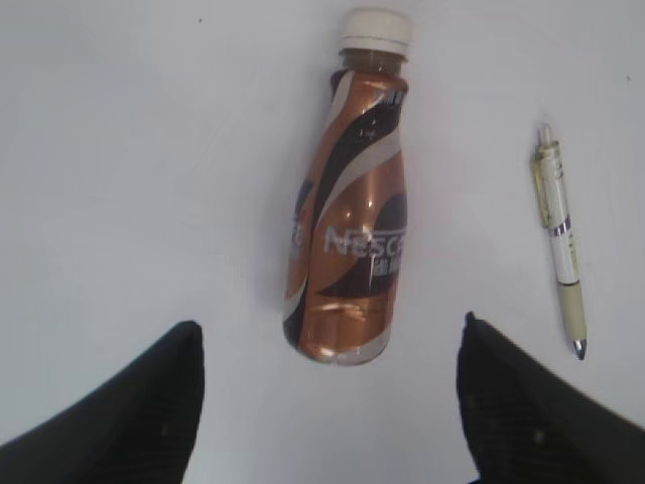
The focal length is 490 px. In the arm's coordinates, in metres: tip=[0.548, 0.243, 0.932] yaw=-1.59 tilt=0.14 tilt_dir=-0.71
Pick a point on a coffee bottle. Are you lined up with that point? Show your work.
Coffee bottle: at (352, 218)
Spot straight below the gripper: (306, 230)
Error right in the picture: about 0.021 m
Error up in the picture: about 0.007 m
Picture right, in the arm's axes = (cos(yaw), sin(yaw)) = (cos(-1.59), sin(-1.59)) = (-0.019, -1.000)
Picture up, in the arm's axes = (-sin(yaw), cos(yaw)) = (1.000, -0.019)
Move = error right * picture right + error up * picture up = 0.021 * (-0.019, -1.000) + 0.007 * (1.000, -0.019) = (0.007, -0.021) m
Goal = tip + move = (0.548, 0.243) + (0.007, -0.021) = (0.555, 0.222) m
Distance to move = sqrt(0.007^2 + (-0.021)^2) = 0.022 m
Lined up (within 0.02 m)? 0.022 >= 0.02, so no
